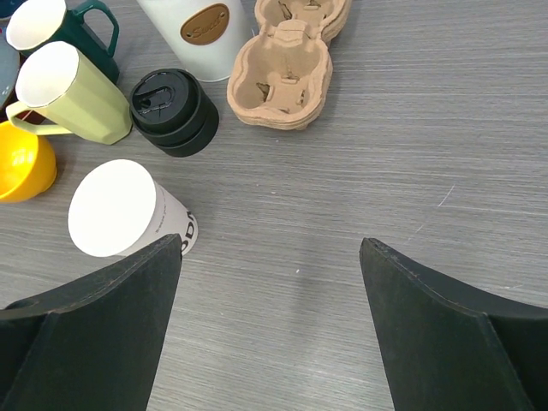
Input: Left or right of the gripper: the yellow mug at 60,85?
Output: left
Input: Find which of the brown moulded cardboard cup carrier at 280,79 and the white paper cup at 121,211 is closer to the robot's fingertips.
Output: the white paper cup
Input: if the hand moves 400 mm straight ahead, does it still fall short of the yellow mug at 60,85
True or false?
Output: false
